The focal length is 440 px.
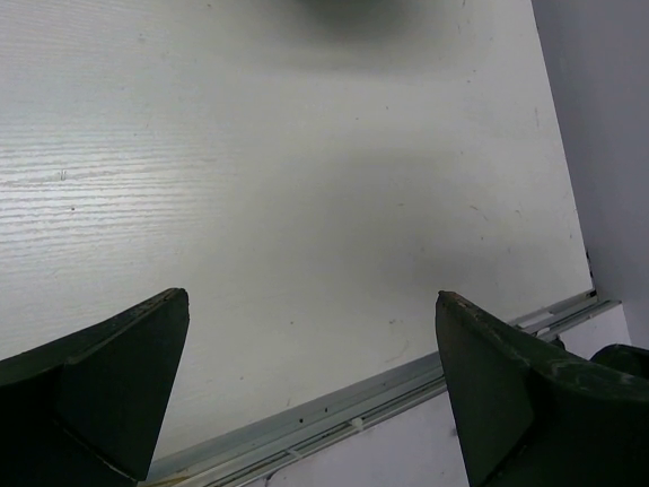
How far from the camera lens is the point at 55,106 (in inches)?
11.59

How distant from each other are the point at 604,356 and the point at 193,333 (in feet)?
1.26

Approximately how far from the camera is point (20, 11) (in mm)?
292

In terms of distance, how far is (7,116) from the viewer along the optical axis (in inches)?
10.97

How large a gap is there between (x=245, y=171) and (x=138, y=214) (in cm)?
9.2

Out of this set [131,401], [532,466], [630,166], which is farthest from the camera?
[630,166]

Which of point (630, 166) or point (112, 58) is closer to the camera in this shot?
point (112, 58)

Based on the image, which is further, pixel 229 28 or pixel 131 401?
pixel 229 28

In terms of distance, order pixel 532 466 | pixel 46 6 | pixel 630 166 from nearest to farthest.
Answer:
pixel 532 466 → pixel 46 6 → pixel 630 166

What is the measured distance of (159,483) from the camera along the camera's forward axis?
0.30 metres

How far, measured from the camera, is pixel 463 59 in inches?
21.48

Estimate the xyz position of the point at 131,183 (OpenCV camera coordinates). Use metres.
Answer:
(-0.137, -0.042, 0.314)

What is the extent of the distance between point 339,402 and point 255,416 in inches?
3.09

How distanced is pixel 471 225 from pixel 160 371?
44.5cm

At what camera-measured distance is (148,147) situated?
32.4cm

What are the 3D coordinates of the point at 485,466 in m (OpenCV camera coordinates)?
(0.038, 0.052, 0.101)

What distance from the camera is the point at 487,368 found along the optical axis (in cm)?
10.1

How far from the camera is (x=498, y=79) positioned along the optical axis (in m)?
0.58

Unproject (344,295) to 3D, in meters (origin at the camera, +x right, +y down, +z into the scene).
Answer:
(0.018, 0.047, 0.401)

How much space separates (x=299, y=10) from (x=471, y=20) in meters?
0.27

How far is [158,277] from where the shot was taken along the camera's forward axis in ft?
1.03

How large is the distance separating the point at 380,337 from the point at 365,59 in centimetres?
28.0
